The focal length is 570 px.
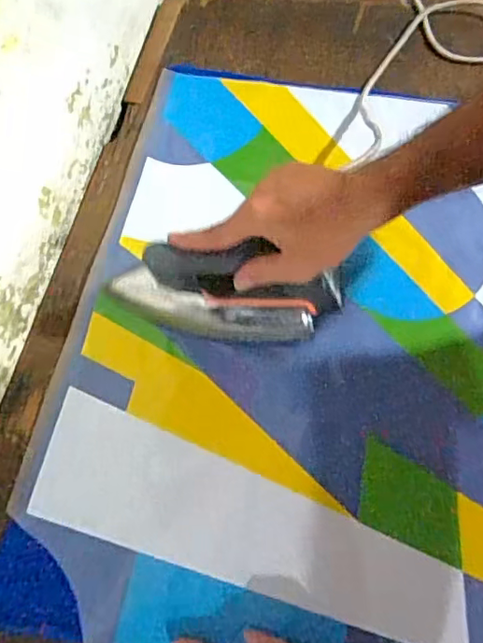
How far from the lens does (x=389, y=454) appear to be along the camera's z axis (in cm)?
53.8

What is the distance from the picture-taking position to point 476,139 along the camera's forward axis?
0.376 meters

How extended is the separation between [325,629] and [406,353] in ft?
0.755

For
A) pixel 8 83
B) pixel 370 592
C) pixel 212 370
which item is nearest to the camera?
pixel 8 83

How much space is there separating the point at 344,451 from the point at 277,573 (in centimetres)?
11.0

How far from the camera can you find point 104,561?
0.538 m

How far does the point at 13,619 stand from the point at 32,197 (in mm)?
356

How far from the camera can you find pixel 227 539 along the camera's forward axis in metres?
0.538

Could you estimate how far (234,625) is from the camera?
1.655 ft

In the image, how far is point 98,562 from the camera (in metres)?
0.540

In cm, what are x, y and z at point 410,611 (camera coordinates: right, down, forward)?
(13.6, 22.2, 50.2)

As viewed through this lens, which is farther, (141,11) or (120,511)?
(141,11)

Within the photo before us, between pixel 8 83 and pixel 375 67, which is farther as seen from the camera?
pixel 375 67

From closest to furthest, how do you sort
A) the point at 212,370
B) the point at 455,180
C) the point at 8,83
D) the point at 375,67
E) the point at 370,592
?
the point at 455,180 < the point at 8,83 < the point at 370,592 < the point at 212,370 < the point at 375,67

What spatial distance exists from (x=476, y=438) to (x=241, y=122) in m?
0.412

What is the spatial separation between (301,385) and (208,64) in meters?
0.410

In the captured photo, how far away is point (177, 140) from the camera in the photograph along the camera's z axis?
64.2 cm

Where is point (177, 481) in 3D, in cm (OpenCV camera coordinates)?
(-5.5, 13.6, 56.1)

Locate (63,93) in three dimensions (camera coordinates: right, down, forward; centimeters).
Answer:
(-17.8, -23.0, 54.9)

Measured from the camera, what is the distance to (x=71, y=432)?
56.7cm

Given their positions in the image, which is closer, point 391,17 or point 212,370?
point 212,370

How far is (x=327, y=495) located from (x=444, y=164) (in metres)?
0.301

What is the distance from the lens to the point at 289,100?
635mm
